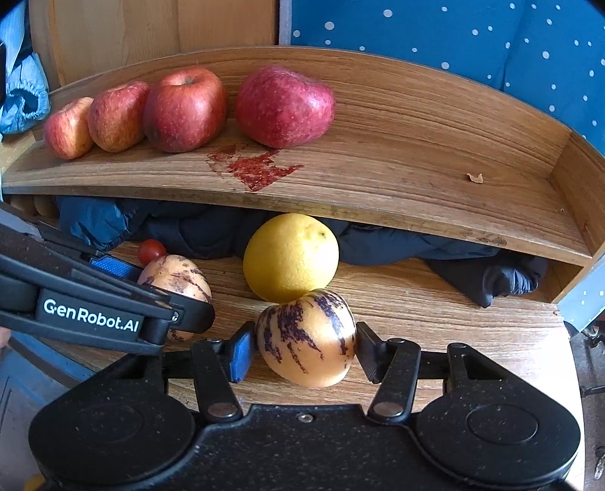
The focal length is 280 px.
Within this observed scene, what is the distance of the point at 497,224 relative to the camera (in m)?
0.153

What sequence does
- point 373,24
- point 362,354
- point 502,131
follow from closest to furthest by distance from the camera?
point 362,354 < point 373,24 < point 502,131

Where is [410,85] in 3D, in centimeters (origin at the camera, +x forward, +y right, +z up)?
(17.9, 8.3, 13.7)

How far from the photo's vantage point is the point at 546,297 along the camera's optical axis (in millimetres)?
193

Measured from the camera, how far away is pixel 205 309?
0.154 meters

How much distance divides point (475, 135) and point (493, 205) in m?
0.077

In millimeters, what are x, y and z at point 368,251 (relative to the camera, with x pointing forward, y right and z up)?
(200, 46, 6)

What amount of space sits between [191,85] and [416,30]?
6.75 inches

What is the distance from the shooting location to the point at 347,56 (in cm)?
17.1

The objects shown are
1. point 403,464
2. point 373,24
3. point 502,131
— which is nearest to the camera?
point 403,464

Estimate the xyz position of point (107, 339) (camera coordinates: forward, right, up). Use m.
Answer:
(0.070, -0.061, -0.024)

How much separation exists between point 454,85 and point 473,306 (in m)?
0.176

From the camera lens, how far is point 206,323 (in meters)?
0.155

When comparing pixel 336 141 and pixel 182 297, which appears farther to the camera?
pixel 336 141

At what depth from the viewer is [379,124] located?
0.209 metres

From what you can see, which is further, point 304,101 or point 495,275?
point 495,275

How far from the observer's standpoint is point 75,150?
180mm

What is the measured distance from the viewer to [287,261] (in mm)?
153

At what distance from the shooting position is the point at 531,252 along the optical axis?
15.2 centimetres

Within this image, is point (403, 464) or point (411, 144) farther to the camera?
point (411, 144)

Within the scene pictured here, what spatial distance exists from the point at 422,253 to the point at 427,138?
10.0 cm

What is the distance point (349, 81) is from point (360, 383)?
21.5 cm

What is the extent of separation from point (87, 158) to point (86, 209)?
2.24 inches
